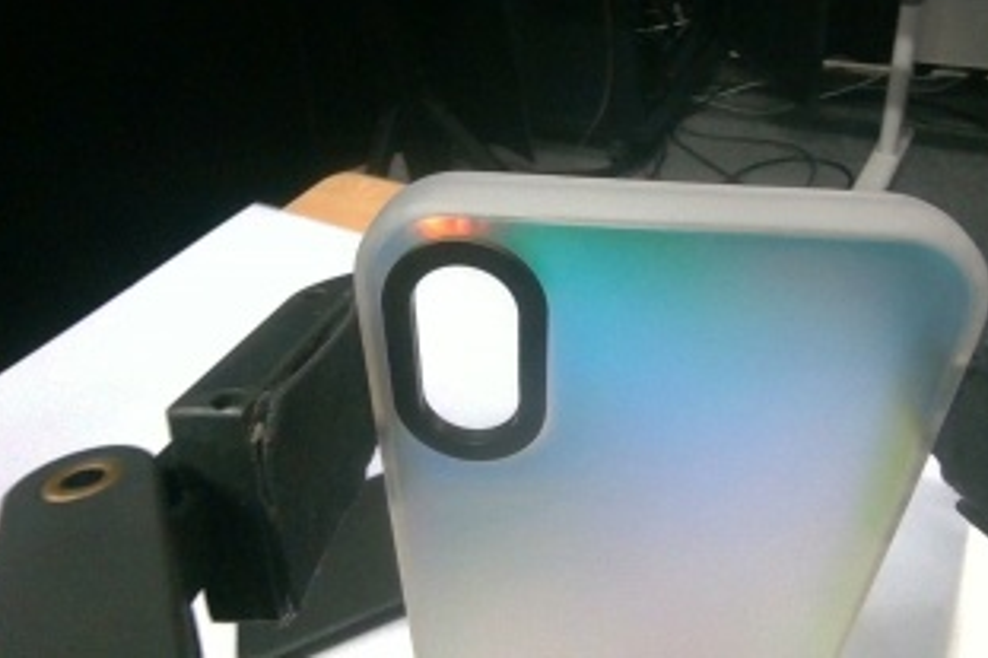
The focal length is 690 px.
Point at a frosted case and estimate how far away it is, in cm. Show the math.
Location: (668, 421)
Endpoints: (376, 414), (945, 414)
Span in the image = 945 - 376 = 569 px
Physical span ≈ 6.8 cm
Distance = focal length * physical span / span in the image = 690 * 6.8 / 569 = 8.2 cm
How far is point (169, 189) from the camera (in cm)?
116.8
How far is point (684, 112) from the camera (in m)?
1.96
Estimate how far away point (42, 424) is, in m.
0.43
